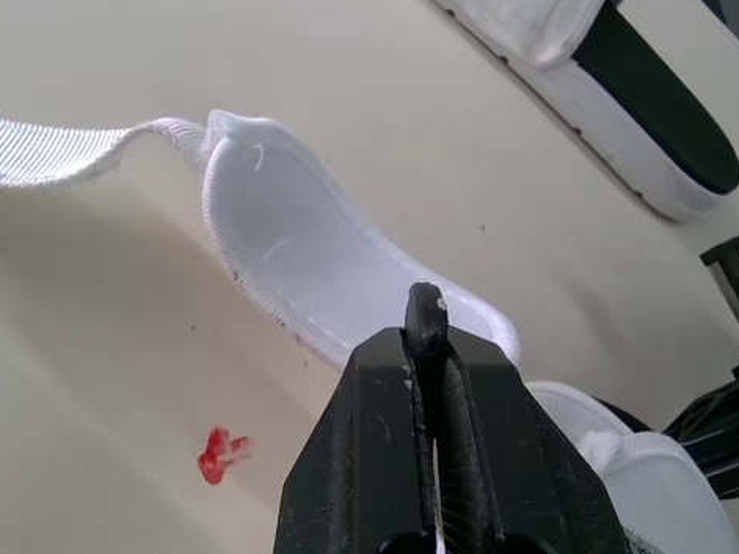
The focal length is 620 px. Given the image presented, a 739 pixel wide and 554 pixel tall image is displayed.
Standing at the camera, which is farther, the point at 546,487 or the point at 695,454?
the point at 695,454

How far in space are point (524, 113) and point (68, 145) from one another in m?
0.212

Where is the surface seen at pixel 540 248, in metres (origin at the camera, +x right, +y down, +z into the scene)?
(0.068, -0.011, 0.246)

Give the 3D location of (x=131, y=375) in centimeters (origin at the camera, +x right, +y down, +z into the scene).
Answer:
(-5.4, 2.2, 13.6)

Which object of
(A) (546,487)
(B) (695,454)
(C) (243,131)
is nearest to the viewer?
(A) (546,487)

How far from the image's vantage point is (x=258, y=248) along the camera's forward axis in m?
0.124

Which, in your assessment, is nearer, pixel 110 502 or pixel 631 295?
pixel 110 502

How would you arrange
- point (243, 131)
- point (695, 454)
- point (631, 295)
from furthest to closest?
point (631, 295)
point (695, 454)
point (243, 131)

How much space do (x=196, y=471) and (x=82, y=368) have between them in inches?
1.33

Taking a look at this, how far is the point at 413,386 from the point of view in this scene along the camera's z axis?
0.076 metres

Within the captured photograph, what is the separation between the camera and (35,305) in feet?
0.438

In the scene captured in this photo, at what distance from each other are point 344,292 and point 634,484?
0.078 meters

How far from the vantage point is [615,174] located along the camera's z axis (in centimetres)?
30.8

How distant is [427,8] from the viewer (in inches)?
11.30

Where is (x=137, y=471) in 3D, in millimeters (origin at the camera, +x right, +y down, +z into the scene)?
(-50, 42, 128)

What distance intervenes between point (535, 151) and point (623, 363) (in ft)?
0.334

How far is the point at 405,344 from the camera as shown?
8.8cm

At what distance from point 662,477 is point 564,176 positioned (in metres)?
0.170

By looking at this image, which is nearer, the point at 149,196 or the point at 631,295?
the point at 149,196

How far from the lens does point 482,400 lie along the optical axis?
0.235 ft

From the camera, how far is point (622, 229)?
288 mm

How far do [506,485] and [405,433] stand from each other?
12 mm

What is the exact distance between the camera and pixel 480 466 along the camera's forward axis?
6.4 cm
